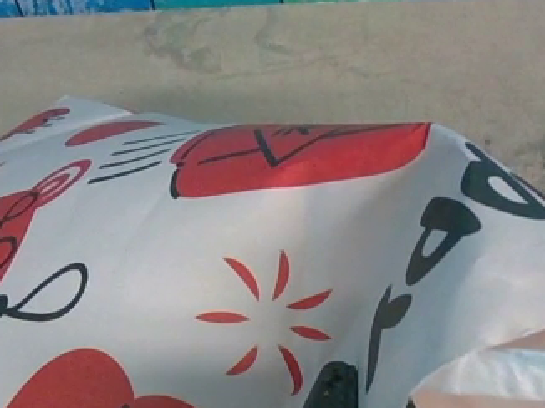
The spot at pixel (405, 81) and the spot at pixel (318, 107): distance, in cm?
~6.2cm
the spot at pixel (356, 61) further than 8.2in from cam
yes
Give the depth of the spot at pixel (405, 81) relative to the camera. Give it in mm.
~418mm
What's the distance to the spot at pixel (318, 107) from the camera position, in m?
~0.409m
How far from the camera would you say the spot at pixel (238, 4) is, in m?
~0.489m
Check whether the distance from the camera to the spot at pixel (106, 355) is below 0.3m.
yes
